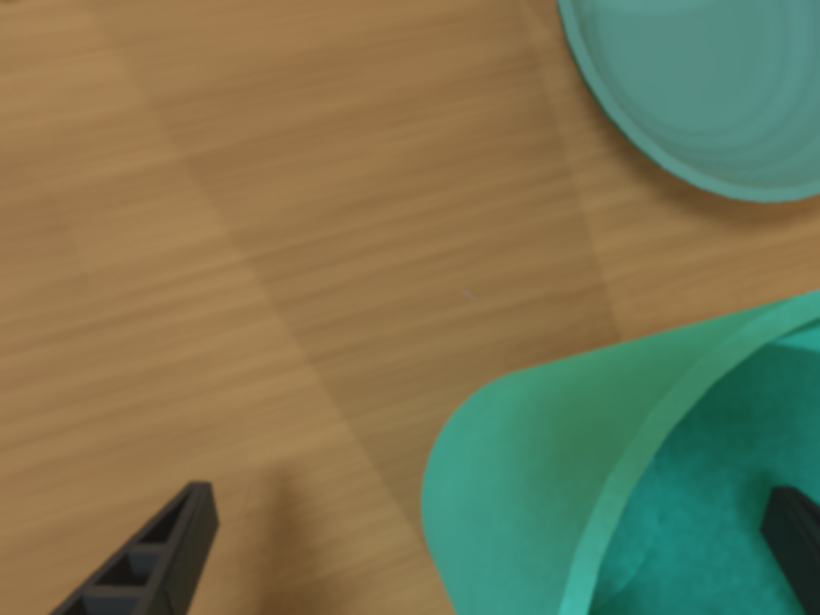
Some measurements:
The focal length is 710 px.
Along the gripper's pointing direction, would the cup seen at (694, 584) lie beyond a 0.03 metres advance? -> no
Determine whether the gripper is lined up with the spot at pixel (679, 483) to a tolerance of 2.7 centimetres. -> no
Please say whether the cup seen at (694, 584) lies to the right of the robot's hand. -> yes
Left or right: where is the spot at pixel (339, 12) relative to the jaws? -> left
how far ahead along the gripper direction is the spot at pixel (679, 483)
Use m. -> roughly 0.037 metres
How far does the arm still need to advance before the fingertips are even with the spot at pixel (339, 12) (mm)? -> roughly 83 millimetres
